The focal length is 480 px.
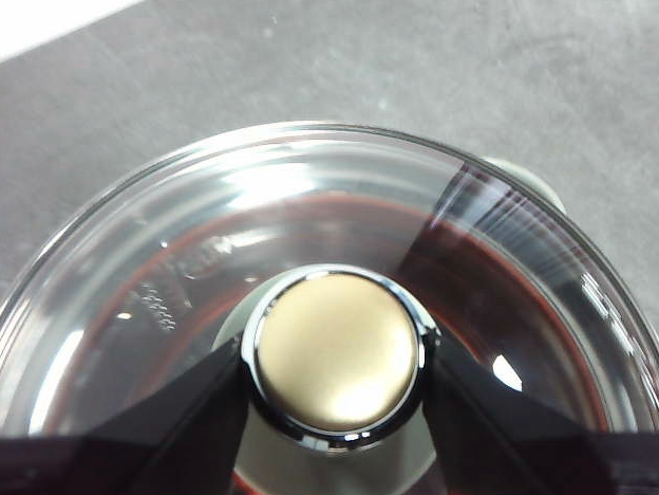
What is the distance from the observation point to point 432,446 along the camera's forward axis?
12.4 centimetres

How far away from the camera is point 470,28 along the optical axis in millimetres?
504

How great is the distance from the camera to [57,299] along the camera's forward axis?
17.3cm

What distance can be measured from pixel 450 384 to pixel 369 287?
2.9 cm

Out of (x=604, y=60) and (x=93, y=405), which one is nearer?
(x=93, y=405)

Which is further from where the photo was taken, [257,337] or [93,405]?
[93,405]

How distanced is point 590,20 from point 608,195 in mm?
241

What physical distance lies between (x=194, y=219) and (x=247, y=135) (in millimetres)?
40

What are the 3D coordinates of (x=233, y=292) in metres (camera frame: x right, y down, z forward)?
(-0.038, 0.018, 0.192)

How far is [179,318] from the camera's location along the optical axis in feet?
0.620

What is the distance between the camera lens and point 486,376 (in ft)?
0.329

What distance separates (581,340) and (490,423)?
110 millimetres

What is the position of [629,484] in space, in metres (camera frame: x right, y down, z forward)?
(0.033, 0.026, 0.052)

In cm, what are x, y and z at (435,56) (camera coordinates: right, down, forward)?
(10.6, -19.0, 47.9)

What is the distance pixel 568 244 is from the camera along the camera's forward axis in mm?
178

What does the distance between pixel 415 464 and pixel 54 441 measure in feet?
0.300

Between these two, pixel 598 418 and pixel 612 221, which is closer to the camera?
pixel 598 418

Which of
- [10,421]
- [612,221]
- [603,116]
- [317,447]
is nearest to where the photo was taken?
[317,447]

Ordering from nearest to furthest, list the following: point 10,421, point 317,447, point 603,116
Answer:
1. point 317,447
2. point 10,421
3. point 603,116

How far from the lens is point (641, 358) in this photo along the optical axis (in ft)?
0.549

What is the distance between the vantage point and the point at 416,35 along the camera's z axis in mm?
495

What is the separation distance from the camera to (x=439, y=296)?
0.633 ft

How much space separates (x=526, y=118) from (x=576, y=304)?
309 mm
